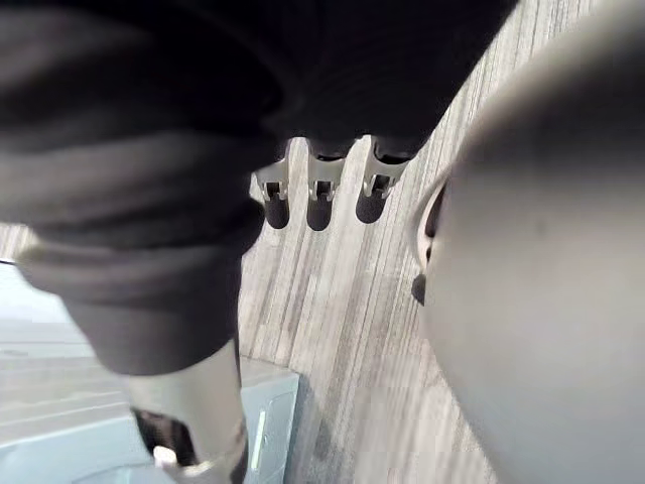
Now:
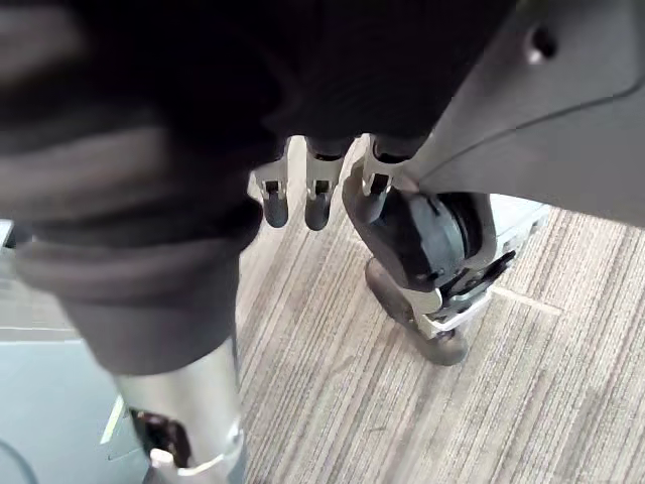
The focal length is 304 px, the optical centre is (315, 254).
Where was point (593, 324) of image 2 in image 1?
out of view
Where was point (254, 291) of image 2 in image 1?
[346, 314]
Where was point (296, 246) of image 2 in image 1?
[374, 267]
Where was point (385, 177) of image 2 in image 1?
on the gripper
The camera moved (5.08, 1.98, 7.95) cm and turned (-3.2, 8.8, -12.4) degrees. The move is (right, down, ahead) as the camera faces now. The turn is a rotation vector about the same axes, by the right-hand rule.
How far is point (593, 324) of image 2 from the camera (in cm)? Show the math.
Same point in image 1: out of view, so can't triangulate
Estimated depth ≈ 40.2 cm
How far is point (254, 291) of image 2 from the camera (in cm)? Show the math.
Same point in image 1: (346, 314)
Lens distortion: small
With the camera's turn undone = (346, 314) rotated by (3.2, -8.8, 12.4) degrees = (288, 297)
Parallax in x = 288 − 254 = 34 px
Pixels from centre = 288 − 315 = -27 px
Depth = (focal length × move right − pixels from centre × move ahead) / parallax = (304 × 5.08 − (-27) × 7.95) / 34 = (1544.32 − (-214.65)) / 34 = 1758.97 / 34 = 51.7 cm
